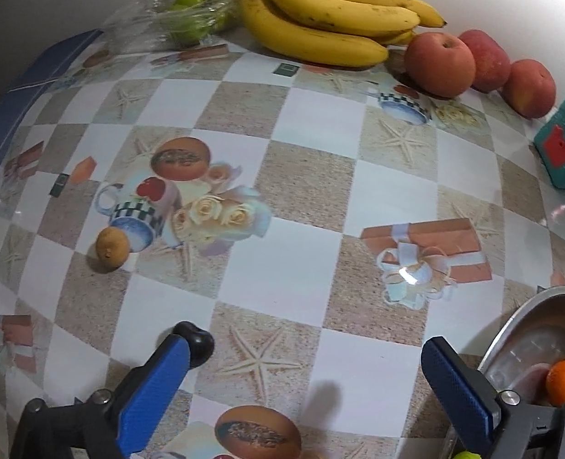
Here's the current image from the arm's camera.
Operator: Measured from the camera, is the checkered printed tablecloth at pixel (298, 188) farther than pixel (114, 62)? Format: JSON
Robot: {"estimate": false}
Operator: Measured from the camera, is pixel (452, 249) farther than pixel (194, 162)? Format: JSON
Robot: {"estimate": false}
